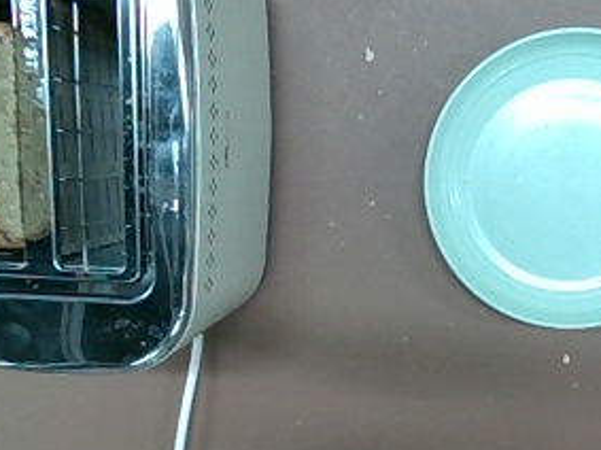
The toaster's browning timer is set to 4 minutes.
What's the camera depth reading for the toaster at (224, 117) in m?

0.465

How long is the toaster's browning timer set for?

4 minutes

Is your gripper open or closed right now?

Can't tell, it isn't in view.

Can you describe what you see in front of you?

A toaster with a shiny metal top sits on the left of a brownish surface, with a slice of bread in one slot and the other slot empty. A pale green plate with nothing on it lies on the right, partly cut off by the edge of the view. A few crumbs are scattered on the surface, and a white cord runs out from the toaster.

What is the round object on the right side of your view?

It is a pale green plate.

